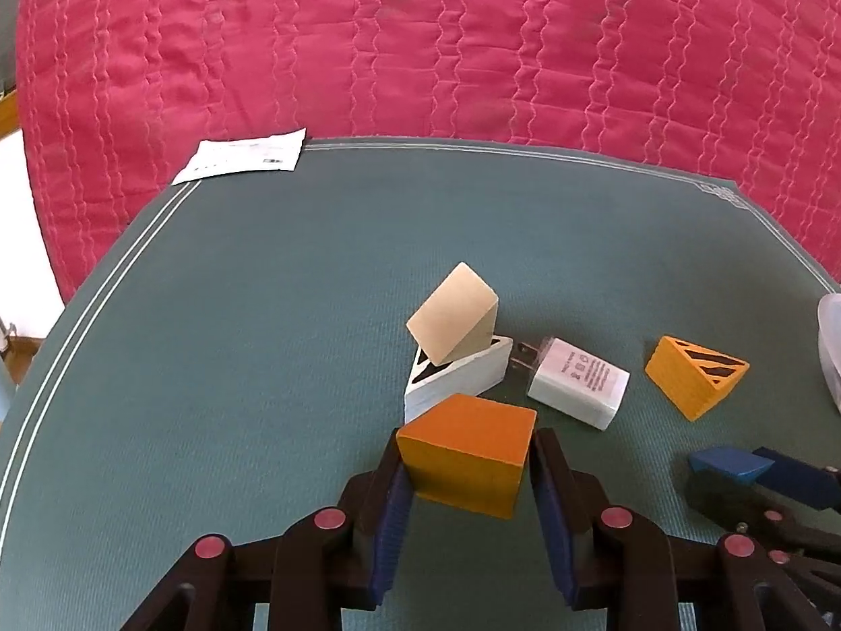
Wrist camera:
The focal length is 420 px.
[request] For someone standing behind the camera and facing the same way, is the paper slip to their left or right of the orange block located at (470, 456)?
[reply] Left.
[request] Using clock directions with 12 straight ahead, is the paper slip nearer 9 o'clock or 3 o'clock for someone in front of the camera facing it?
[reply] 3 o'clock.
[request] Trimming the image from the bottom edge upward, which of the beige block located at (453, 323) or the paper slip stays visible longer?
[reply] The paper slip.
